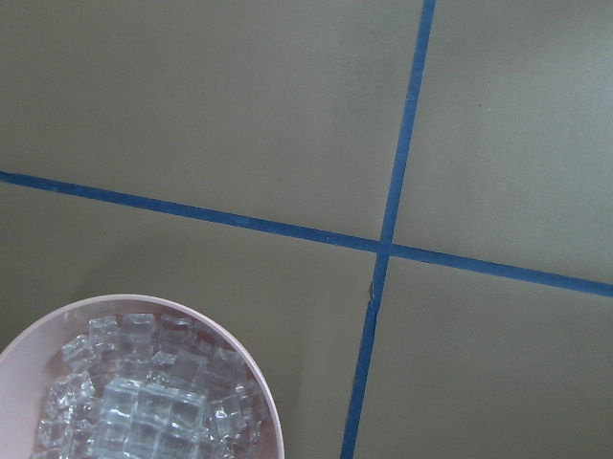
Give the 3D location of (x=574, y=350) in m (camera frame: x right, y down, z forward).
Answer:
(0.213, 0.098, 0.353)

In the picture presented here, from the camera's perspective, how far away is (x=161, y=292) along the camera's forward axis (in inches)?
14.70

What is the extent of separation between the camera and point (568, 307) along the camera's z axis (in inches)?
14.03

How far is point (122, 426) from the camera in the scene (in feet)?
1.010

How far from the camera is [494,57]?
38.0 cm

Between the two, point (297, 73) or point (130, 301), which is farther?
point (297, 73)

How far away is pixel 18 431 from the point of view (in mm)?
310

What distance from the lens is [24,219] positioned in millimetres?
386

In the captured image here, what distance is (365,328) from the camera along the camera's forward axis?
362 millimetres

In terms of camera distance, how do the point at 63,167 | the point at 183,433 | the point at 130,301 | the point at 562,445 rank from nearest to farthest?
the point at 130,301
the point at 183,433
the point at 562,445
the point at 63,167

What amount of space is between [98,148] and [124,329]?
0.168 metres

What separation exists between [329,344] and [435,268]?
10.8 cm

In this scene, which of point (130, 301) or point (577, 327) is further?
point (577, 327)

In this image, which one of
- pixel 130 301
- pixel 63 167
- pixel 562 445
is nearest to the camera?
pixel 130 301

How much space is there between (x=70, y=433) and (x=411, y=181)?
324 millimetres

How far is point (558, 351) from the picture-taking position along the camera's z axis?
353mm

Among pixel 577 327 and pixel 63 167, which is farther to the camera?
pixel 63 167

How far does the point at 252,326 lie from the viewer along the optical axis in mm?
366

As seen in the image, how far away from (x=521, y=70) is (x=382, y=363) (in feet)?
0.900

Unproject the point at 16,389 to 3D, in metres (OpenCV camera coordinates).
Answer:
(-0.199, 0.111, 0.301)

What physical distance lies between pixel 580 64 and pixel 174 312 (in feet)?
1.270

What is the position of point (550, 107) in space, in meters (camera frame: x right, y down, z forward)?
(0.205, -0.102, 0.373)

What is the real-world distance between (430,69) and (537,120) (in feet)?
0.327
